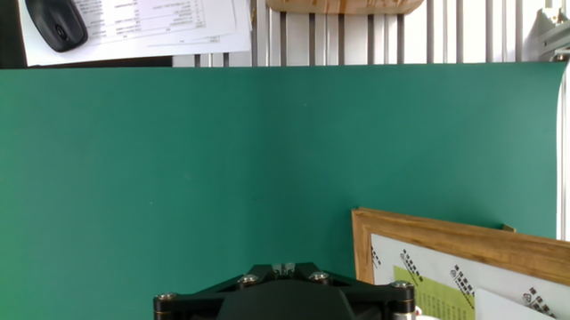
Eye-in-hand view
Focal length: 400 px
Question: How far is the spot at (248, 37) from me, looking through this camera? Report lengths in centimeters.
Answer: 56.1

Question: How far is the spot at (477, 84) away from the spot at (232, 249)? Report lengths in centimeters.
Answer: 41.0

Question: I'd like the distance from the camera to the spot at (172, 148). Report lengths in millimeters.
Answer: 568

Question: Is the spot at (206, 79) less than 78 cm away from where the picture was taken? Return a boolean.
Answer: True

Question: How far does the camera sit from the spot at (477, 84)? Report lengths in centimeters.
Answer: 55.3

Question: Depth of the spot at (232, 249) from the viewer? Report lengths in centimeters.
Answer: 57.0

